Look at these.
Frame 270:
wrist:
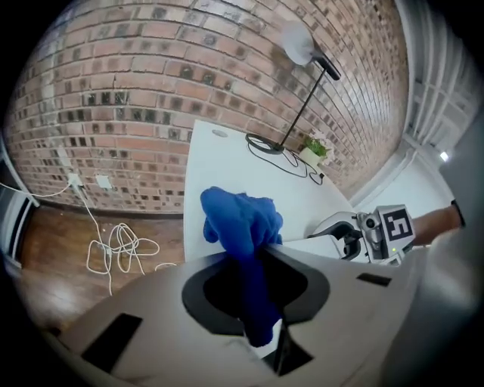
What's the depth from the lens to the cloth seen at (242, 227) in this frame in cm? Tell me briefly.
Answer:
Depth: 8.9 centimetres.
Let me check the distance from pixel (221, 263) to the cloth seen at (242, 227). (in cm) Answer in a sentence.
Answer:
It's about 3.1 centimetres.
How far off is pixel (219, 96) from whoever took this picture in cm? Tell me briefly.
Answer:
Depth: 34.1 centimetres.
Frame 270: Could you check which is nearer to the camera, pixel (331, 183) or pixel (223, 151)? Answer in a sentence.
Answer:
Pixel (223, 151) is closer to the camera.
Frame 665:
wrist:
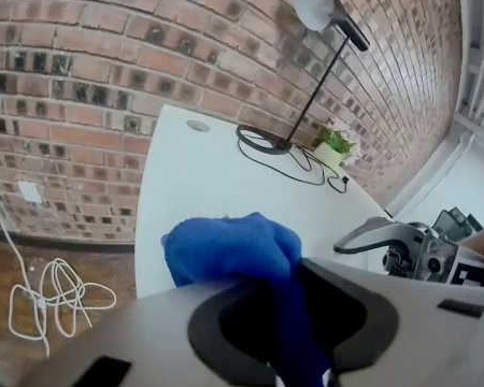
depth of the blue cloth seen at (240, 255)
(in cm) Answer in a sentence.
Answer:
I'd estimate 9.0 centimetres.
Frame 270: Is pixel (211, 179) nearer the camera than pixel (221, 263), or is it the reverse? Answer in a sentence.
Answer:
It's pixel (221, 263).
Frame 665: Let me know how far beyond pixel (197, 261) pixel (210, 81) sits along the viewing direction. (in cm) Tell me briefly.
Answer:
29.3 centimetres behind.
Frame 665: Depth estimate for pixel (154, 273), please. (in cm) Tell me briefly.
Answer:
Close to 13.7 centimetres.
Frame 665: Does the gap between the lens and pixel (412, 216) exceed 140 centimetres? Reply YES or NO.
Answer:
YES
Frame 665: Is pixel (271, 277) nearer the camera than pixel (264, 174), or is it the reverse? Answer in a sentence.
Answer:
The nearer one is pixel (271, 277).
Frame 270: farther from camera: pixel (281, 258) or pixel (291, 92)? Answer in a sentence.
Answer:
Pixel (291, 92) is the farther one.
